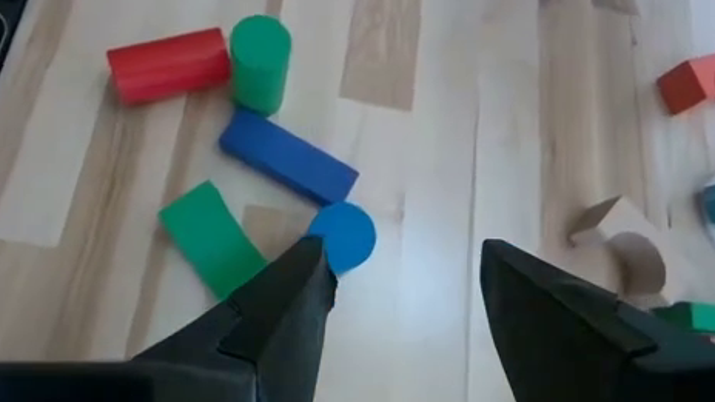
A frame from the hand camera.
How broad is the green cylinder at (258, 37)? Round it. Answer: About 1 inch.
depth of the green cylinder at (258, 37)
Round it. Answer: About 9 inches.
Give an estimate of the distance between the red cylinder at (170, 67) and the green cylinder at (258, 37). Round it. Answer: About 2 inches.
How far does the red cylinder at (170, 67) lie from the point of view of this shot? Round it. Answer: About 10 inches.
